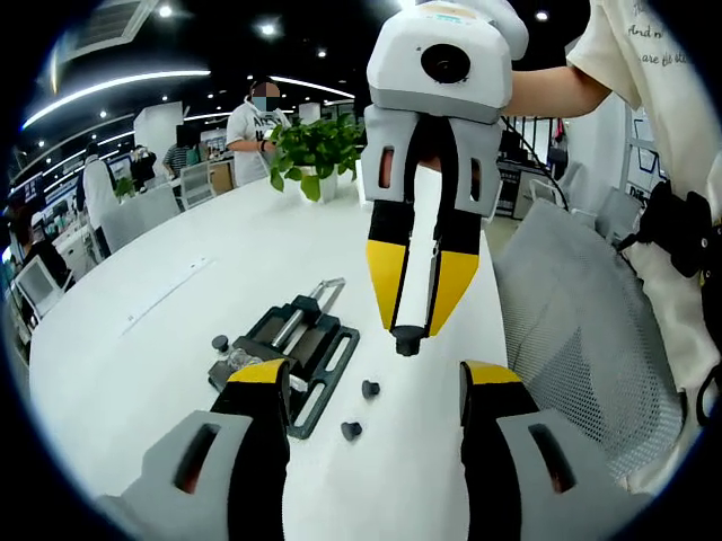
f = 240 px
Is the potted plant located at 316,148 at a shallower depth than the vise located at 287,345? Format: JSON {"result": false}
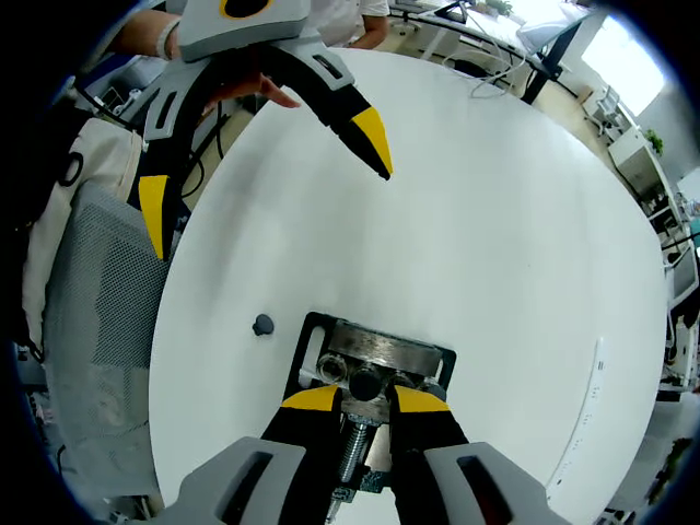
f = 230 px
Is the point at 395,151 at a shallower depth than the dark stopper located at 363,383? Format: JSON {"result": false}
